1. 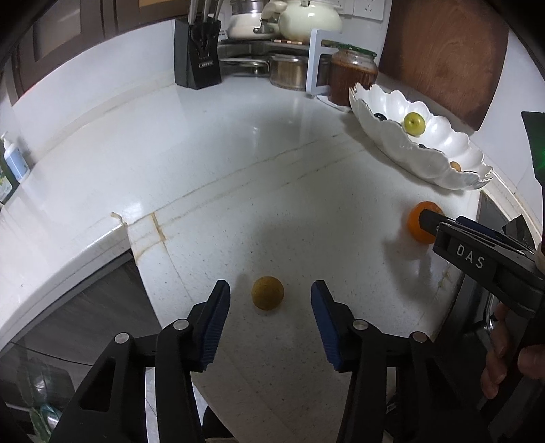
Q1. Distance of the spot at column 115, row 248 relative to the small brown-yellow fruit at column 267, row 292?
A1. 18.3 cm

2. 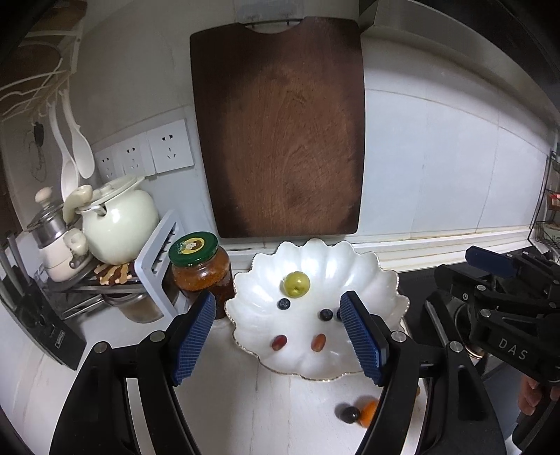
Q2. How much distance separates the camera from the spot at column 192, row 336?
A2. 8.1 cm

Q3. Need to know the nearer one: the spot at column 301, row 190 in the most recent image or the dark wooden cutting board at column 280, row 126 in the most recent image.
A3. The dark wooden cutting board at column 280, row 126 in the most recent image

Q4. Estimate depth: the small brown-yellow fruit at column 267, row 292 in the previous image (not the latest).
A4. 13.2 cm

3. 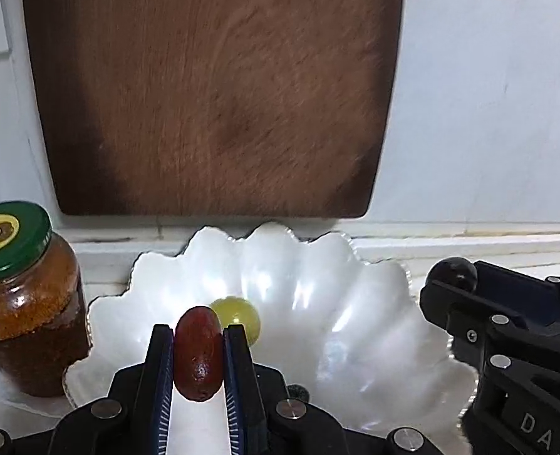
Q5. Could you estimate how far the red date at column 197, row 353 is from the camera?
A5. 11.1 cm

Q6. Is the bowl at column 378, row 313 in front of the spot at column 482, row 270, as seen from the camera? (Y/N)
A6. N

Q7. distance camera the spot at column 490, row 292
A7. 15.8 cm

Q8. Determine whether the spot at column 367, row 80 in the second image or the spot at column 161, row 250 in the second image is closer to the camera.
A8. The spot at column 367, row 80 in the second image

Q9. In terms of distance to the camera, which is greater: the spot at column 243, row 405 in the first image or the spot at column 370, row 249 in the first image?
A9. The spot at column 370, row 249 in the first image

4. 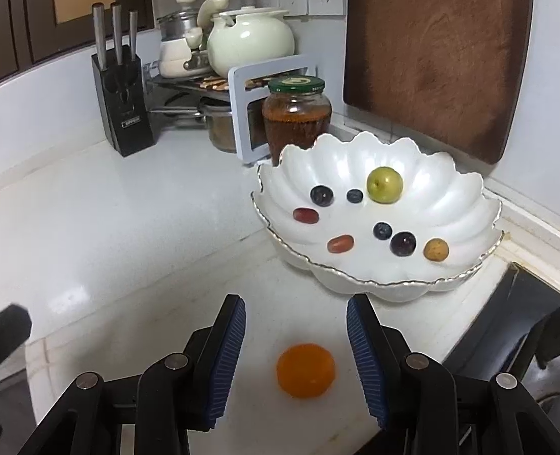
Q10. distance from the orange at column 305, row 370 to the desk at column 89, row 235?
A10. 36.3 cm

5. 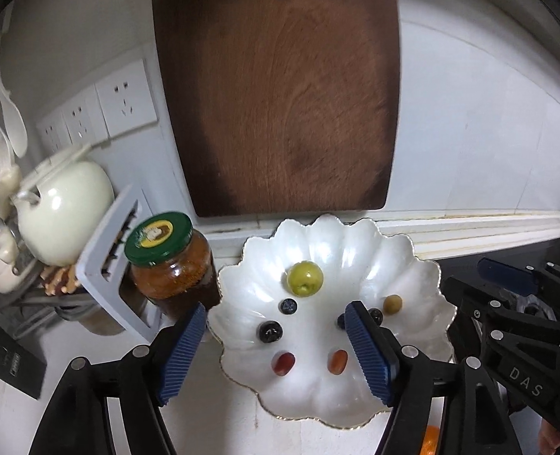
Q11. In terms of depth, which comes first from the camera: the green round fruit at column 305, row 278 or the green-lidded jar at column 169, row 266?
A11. The green-lidded jar

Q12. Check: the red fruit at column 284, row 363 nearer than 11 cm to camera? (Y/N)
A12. N

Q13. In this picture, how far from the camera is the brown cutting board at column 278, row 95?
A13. 22.8 cm

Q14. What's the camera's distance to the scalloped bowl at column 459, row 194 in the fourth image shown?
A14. 35.5 cm

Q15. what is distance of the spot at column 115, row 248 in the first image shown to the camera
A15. 18.9 cm

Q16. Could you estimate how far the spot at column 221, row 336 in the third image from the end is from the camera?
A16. 11.9 cm

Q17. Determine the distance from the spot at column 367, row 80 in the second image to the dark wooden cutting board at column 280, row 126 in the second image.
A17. 17.5 cm

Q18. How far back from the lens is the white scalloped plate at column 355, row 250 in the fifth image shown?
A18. 34.4 cm

